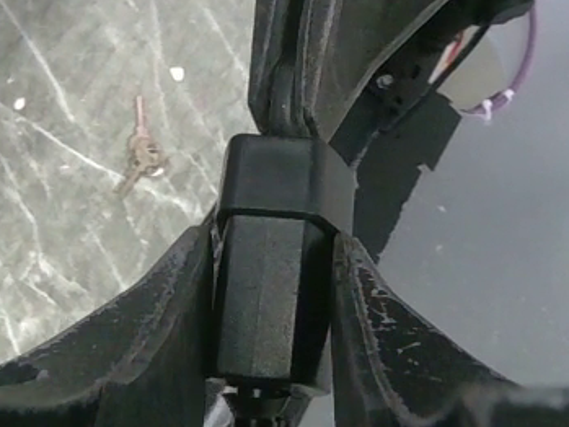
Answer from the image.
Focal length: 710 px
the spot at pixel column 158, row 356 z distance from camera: 8.5 centimetres
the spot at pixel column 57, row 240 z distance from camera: 41.9 centimetres
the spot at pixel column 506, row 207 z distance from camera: 59.8 centimetres
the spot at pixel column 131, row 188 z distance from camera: 44.7 centimetres
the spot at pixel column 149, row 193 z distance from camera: 45.2 centimetres
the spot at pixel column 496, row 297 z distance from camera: 57.1 centimetres
